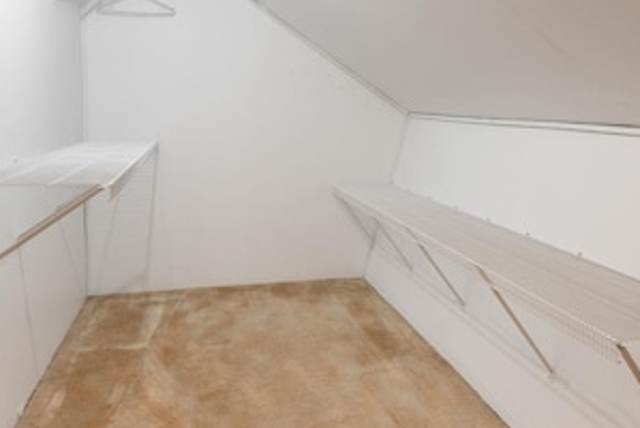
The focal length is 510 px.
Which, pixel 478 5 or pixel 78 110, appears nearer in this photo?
pixel 478 5

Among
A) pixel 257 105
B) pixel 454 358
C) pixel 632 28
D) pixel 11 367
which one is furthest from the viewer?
pixel 257 105

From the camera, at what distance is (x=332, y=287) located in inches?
128

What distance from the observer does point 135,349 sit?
248 cm

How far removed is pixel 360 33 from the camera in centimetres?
222

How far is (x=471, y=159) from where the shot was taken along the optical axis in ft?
7.81

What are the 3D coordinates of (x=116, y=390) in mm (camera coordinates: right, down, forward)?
(-805, 668, 2176)

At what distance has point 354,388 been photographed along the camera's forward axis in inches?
87.8

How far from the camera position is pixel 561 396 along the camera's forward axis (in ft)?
5.74

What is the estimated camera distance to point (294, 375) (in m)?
2.31

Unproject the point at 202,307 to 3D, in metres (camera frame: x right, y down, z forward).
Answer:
(-0.65, 0.47, 2.93)

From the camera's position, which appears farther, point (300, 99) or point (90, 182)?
point (300, 99)

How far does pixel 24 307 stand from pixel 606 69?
211cm

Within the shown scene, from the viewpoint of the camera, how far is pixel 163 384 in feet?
7.30

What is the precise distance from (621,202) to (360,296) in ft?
5.90

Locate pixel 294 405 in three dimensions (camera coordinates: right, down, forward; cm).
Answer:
(-10, 71, 211)

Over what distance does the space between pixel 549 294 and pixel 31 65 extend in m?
1.90

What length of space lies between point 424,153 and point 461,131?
1.18ft

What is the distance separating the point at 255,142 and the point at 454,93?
1253 millimetres

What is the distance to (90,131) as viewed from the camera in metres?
2.75

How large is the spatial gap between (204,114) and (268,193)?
0.61 metres

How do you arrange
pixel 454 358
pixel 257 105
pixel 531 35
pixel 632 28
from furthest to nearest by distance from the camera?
pixel 257 105 > pixel 454 358 > pixel 531 35 > pixel 632 28

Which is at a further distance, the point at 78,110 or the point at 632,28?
the point at 78,110
